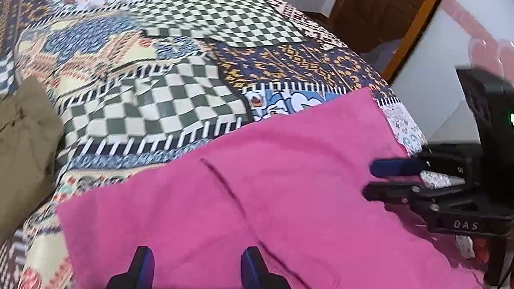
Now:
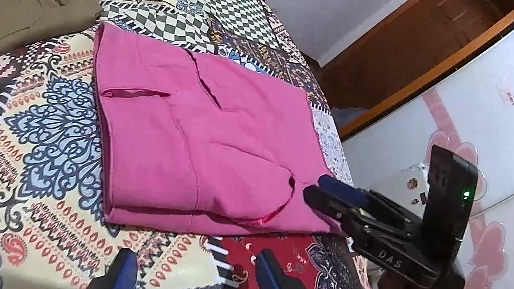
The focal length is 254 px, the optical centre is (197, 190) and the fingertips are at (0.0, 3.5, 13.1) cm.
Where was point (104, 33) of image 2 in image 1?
[70, 224]
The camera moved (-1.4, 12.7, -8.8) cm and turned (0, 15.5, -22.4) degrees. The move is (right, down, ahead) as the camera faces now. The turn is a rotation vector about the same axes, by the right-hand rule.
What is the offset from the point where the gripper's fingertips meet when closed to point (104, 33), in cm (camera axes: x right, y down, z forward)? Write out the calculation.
In image 1: (70, 224)
Lens distortion: significant, but it mostly cancels in the depth
Without the rotation = (70, 224) rotated by (0, -15.5, 22.4) degrees = (-35, 154)
Shift in x = -35 - 104 = -139 px
Pixels from centre = -35 - 197 = -232 px
Depth = (focal length × move right - pixels from centre × move ahead) / shift = (254 × (-1.4) - (-232) × (-8.8)) / (-139) = (-355.6 - 2041.6) / (-139) = -2397.2 / (-139) = 17.2 cm
Right of the camera ≈ -7.9 cm
Down from the camera ≈ -13.2 cm
Offset = (right, down, depth) - fingertips = (-7.9, -13.2, 17.2) - (0.0, 3.5, 13.1) = (-7.9, -16.7, 4.1) cm
If I closed now, would that point be between the fingertips? no
